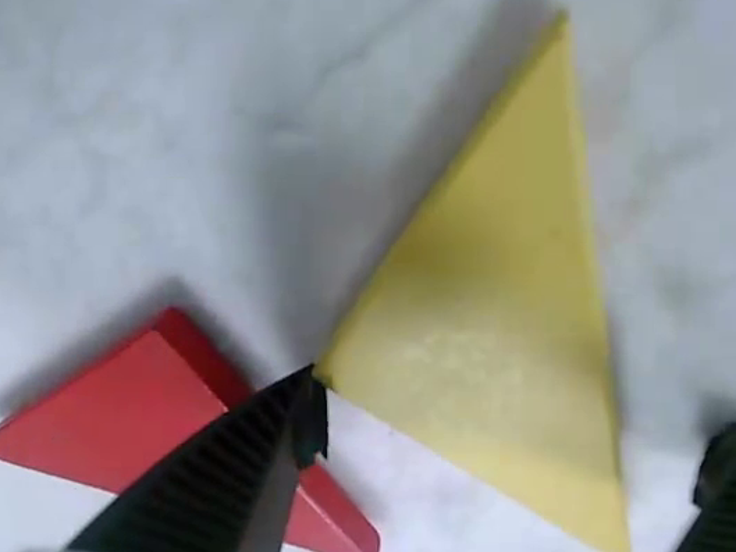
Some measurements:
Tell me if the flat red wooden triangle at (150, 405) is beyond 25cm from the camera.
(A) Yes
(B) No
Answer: (B)
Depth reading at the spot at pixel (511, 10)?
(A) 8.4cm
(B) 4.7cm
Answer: (A)
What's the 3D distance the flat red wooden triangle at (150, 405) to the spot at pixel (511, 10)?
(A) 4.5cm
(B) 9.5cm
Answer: (B)
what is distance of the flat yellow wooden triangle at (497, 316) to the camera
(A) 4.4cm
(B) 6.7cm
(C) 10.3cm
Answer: (C)
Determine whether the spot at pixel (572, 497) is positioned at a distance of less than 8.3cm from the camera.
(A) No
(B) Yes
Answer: (A)
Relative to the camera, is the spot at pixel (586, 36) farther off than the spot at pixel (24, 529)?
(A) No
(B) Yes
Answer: (A)
